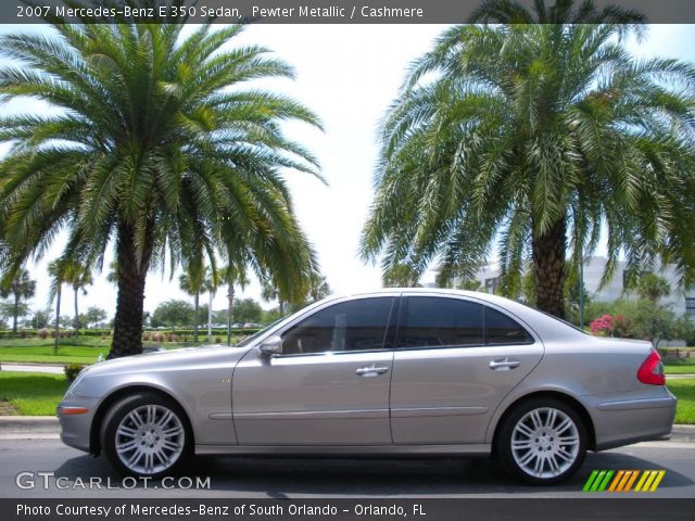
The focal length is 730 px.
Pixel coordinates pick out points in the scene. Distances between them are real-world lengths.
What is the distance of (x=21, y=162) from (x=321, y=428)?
1001cm

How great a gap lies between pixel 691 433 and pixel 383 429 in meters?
4.09

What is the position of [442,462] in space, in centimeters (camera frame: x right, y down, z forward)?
(90, 191, 686)

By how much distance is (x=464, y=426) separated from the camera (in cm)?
581

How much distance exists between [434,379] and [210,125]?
8.02 meters

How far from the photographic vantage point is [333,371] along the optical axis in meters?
5.86

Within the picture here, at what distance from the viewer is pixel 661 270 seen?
1421 cm

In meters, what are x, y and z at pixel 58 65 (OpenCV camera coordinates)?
(-5.19, -3.50, 13.05)

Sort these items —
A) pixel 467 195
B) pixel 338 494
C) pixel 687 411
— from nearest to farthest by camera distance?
pixel 338 494
pixel 687 411
pixel 467 195

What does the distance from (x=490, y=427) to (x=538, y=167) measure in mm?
7521

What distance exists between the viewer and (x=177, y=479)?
19.5ft

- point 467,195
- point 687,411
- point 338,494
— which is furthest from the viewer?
point 467,195

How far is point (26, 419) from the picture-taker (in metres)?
8.34

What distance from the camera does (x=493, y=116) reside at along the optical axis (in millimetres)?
12977

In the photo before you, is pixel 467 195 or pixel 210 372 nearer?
pixel 210 372

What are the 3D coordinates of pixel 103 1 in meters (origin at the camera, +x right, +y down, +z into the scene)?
(-4.57, -4.85, 13.62)

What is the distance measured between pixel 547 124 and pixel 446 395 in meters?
8.26

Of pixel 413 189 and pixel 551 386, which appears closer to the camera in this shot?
pixel 551 386

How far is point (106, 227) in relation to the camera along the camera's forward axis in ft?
45.3

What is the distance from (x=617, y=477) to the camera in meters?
6.22

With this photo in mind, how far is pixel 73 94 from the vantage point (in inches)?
527

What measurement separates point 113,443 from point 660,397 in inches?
176
